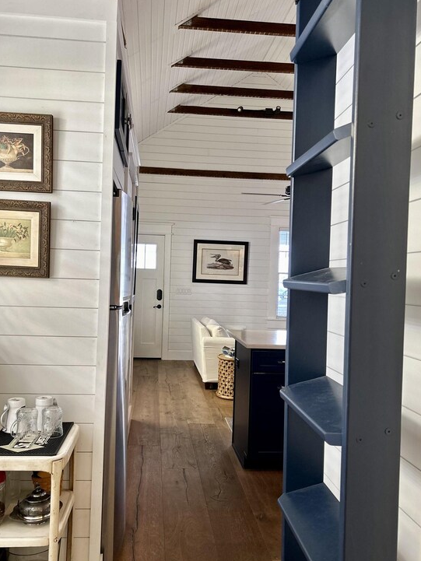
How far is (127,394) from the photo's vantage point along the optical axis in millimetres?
3435

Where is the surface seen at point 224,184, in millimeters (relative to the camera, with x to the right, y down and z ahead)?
(222, -1548, 7979)

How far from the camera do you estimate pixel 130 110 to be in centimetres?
370

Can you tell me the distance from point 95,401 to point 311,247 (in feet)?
3.90

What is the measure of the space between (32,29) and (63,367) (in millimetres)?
1408

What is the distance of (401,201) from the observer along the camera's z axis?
1.04 metres

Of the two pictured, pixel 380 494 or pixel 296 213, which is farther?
pixel 296 213

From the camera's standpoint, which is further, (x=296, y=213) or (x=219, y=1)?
(x=219, y=1)

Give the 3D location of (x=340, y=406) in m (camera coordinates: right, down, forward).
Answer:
(0.31, 0.31, 1.20)

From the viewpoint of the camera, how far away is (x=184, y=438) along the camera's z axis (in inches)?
166

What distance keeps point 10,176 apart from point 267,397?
2385 millimetres

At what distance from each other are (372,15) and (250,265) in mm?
7011

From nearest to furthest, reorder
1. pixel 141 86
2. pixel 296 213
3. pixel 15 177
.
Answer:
pixel 296 213 < pixel 15 177 < pixel 141 86

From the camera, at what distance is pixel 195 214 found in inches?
312

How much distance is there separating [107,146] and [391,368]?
152 cm

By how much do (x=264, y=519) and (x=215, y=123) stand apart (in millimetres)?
6380

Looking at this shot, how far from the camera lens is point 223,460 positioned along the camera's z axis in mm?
3791

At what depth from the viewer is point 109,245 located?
6.90ft

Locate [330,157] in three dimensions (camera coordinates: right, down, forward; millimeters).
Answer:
(297, -305, 1243)

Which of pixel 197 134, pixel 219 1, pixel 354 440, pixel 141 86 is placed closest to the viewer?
pixel 354 440

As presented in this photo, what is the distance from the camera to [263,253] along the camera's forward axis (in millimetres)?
8081

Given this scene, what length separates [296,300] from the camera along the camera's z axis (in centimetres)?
145

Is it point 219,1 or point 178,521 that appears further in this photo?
point 219,1
